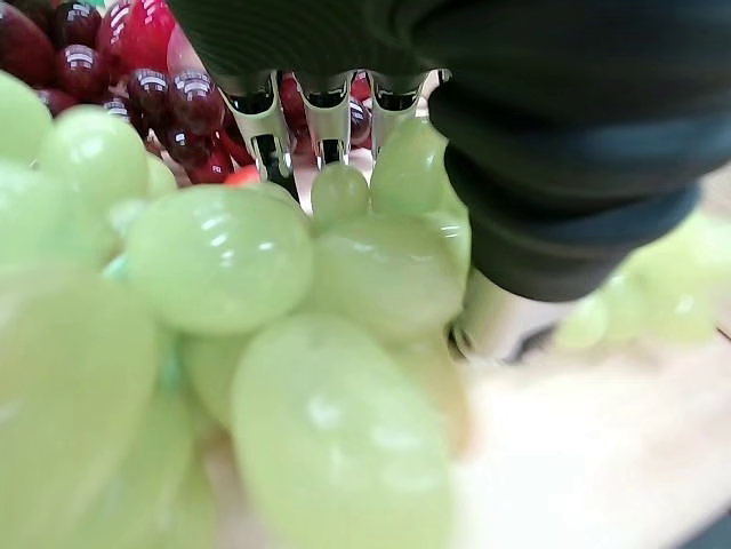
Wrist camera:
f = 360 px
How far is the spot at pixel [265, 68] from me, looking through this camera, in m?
0.083
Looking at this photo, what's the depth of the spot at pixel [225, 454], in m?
0.084
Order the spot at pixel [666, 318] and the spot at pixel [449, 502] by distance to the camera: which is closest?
spot at pixel [449, 502]
